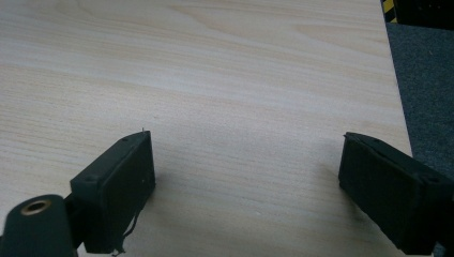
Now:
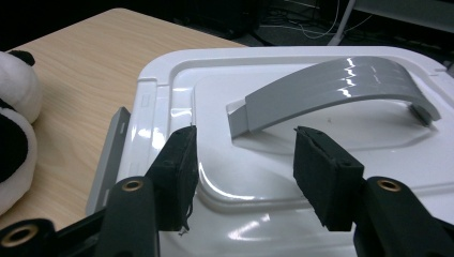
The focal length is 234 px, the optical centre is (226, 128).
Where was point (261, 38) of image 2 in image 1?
out of view
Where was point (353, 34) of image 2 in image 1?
out of view
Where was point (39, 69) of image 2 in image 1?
out of view
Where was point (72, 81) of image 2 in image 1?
out of view
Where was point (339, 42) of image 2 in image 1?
out of view
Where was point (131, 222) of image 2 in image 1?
on the gripper
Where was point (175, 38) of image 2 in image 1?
out of view
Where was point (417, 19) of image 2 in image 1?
out of view
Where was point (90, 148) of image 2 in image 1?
out of view
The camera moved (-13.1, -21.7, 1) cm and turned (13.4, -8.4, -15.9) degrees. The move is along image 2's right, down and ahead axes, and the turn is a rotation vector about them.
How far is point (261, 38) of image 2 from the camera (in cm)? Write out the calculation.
In image 1: out of view, so can't triangulate
Depth ≈ 179.4 cm
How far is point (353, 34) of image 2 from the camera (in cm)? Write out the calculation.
In image 1: out of view, so can't triangulate
Depth ≈ 191.7 cm
